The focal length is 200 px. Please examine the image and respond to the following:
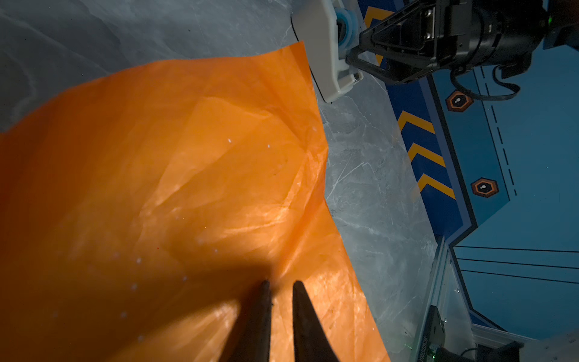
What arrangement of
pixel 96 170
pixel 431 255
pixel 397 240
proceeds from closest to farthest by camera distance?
pixel 96 170 < pixel 397 240 < pixel 431 255

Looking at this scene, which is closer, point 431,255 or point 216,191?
point 216,191

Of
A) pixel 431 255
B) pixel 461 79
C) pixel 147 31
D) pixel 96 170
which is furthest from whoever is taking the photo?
pixel 431 255

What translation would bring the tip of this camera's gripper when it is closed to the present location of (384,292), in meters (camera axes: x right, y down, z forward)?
(0.154, 0.113, 0.213)

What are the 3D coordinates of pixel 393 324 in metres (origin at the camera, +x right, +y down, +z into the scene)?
(0.170, 0.212, 0.311)

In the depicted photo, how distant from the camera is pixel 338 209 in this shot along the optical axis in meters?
0.267

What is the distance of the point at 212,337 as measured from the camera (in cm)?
6.5

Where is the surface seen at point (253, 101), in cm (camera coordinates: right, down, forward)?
(-1.3, -3.1, 8.9)

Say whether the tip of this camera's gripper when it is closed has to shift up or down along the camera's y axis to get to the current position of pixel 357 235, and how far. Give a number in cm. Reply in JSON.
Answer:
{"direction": "down", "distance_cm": 2.6}

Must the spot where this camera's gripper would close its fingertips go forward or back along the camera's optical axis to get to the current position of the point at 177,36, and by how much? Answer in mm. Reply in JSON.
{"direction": "forward", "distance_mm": 70}

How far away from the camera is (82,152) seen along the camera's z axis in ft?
0.177

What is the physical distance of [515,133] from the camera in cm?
40.7

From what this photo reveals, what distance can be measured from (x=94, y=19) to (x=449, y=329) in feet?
2.388

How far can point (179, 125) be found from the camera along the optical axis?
66 millimetres

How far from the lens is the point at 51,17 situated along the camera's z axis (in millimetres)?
117

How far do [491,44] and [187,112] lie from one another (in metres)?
0.338

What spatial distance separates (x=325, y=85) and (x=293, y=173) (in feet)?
0.721

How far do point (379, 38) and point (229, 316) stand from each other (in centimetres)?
28.5

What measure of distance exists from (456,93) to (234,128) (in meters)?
0.557

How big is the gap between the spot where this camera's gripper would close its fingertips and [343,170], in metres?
0.222

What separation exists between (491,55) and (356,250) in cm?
27.0

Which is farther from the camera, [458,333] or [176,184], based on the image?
[458,333]

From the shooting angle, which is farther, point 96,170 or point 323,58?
point 323,58

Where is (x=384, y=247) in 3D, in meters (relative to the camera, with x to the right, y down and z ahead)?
(0.165, 0.107, 0.331)

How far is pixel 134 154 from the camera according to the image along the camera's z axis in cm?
5.8

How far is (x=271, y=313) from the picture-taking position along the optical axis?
0.267 ft

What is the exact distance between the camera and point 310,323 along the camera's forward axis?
69 millimetres
